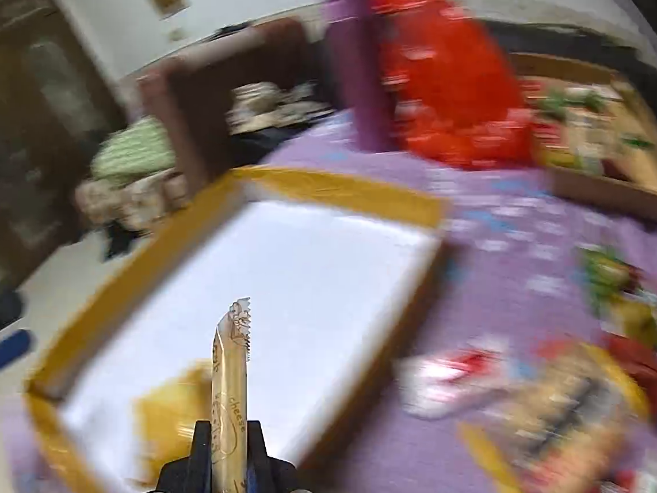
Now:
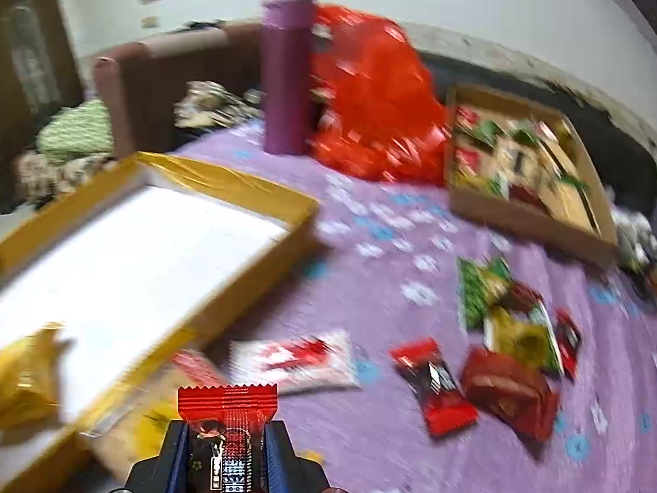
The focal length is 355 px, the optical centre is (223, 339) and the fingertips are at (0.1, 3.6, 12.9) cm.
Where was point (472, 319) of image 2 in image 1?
[594, 306]
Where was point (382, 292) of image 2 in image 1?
[515, 288]
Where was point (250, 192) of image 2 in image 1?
[366, 198]
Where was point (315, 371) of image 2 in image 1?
[487, 381]
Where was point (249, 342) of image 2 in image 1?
[413, 360]
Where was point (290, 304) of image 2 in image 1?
[437, 313]
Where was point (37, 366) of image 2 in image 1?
[195, 410]
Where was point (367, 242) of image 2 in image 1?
[487, 236]
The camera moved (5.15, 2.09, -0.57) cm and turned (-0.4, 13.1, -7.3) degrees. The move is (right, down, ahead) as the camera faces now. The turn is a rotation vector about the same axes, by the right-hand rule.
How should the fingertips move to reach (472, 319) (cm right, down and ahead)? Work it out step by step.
Same point in image 1: (594, 306)
Lens distortion: too large to triangulate
Estimated depth: about 20.2 cm
Right of the camera: about 17.3 cm
Down from the camera: about -1.4 cm
From the fingertips = (right, down, depth) - fingertips = (17.3, -1.4, 20.2) - (0.1, 3.6, 12.9) = (17.2, -5.0, 7.3) cm
Between the fingers? no
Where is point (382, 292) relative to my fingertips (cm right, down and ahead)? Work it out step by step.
Same point in image 1: (515, 288)
Lens distortion: too large to triangulate
Estimated depth: about 24.1 cm
Right of the camera: about 11.7 cm
Down from the camera: about -3.5 cm
From the fingertips = (right, down, depth) - fingertips = (11.7, -3.5, 24.1) - (0.1, 3.6, 12.9) = (11.6, -7.1, 11.2) cm
Between the fingers? no
